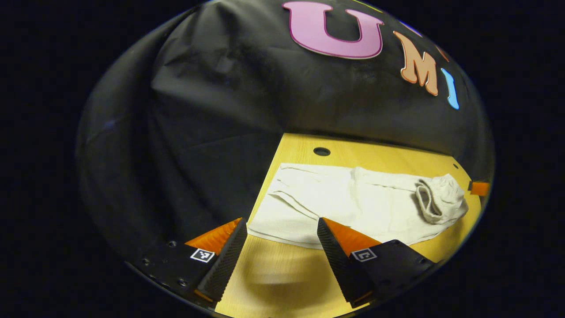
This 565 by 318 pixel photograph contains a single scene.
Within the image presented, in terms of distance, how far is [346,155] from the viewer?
15.96 inches

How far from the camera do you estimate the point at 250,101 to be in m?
0.41

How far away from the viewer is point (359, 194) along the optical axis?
0.805ft

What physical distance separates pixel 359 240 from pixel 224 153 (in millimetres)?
468

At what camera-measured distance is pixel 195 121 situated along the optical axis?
369 millimetres

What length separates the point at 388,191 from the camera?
0.801 feet

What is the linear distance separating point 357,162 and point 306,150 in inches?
6.39

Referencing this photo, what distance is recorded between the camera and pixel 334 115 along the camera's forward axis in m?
0.44

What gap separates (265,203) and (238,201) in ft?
1.11

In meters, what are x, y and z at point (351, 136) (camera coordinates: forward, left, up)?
(0.486, -0.266, 0.112)

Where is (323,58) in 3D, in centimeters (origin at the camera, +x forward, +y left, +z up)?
(29.4, -12.3, 34.5)

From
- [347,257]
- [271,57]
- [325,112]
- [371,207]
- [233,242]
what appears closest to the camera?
[347,257]

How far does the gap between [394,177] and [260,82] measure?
49.2 centimetres

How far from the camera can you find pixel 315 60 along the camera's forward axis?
0.996ft

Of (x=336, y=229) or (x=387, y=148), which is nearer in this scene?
(x=336, y=229)

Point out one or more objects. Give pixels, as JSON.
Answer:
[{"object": "wooden table", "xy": [282, 283]}, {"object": "elastic waist", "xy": [434, 199]}]

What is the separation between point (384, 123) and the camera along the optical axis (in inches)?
16.06
